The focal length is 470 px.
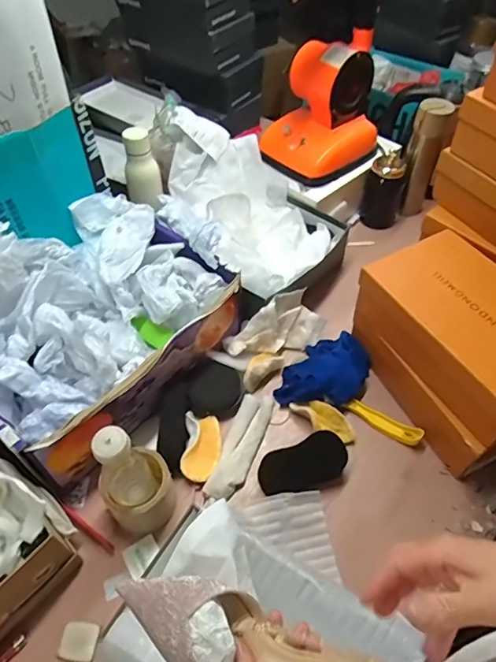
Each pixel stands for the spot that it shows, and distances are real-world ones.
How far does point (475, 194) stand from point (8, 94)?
661 mm

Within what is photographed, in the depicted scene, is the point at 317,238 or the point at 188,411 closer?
the point at 188,411

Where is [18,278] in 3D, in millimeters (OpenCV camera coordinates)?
(-324, -74, 663)

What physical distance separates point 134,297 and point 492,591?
0.587 metres

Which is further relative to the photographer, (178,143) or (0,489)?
(178,143)

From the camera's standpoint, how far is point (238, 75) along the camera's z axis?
1.100m

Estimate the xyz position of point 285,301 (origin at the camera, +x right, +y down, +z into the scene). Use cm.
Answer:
(6.3, -4.9, 78.6)

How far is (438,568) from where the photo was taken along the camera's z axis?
0.343 metres

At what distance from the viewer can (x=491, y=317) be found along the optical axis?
0.621 meters

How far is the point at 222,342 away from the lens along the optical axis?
2.575 feet

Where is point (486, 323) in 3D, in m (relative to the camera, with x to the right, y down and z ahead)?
(0.314, -0.010, 0.620)

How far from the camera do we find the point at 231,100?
1.103 meters

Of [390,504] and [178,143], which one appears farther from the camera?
[178,143]

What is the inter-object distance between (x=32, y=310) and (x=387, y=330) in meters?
0.514

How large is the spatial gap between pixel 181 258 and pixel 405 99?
22.70 inches

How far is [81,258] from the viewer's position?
751 millimetres

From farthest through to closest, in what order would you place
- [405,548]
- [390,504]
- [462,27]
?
1. [462,27]
2. [390,504]
3. [405,548]

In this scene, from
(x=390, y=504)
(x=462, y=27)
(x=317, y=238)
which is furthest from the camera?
(x=462, y=27)

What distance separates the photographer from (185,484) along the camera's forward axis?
661mm

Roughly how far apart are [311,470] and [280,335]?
0.772 ft

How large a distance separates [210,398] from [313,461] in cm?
18.4

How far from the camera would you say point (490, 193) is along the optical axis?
2.248 feet

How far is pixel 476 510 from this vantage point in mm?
641
